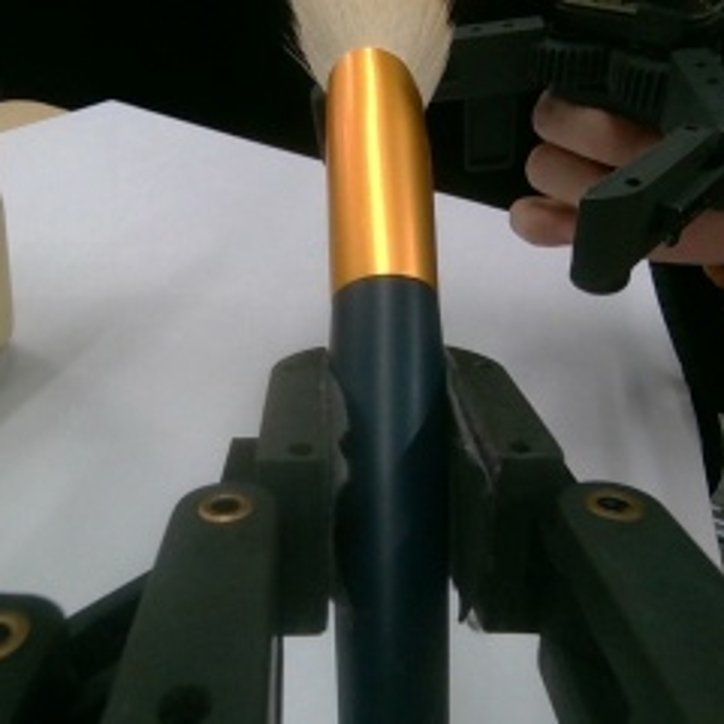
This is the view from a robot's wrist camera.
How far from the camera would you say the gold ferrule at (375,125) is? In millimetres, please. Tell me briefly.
About 95 mm from the camera.
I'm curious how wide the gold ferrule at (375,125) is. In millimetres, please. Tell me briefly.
Around 15 mm, I'd say.
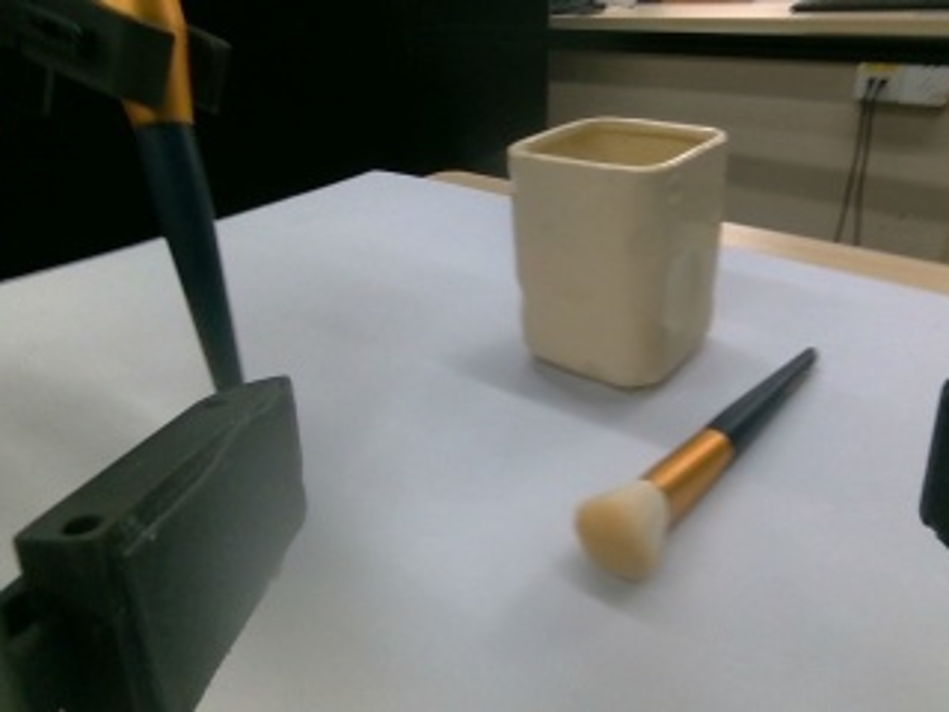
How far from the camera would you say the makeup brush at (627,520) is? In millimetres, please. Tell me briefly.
About 203 mm from the camera.
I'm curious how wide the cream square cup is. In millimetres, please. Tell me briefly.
Around 93 mm, I'd say.
